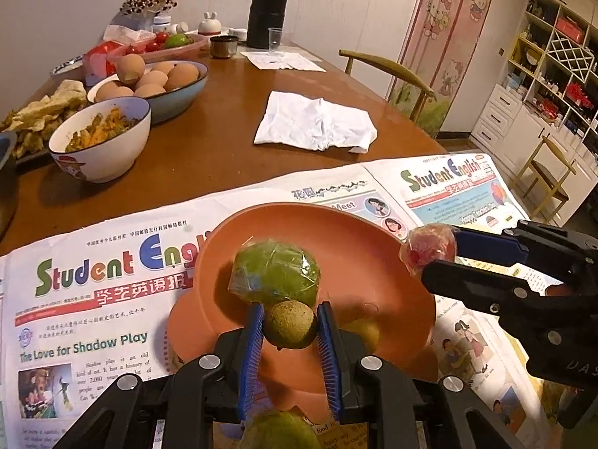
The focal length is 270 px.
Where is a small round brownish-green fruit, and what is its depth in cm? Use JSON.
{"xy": [290, 326], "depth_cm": 11.0}
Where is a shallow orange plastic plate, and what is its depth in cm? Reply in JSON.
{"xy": [366, 280], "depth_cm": 19.6}
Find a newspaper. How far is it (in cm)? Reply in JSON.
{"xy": [101, 314], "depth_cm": 14.8}
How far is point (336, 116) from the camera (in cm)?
36.6
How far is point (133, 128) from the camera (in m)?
0.20
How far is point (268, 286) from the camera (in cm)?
14.6
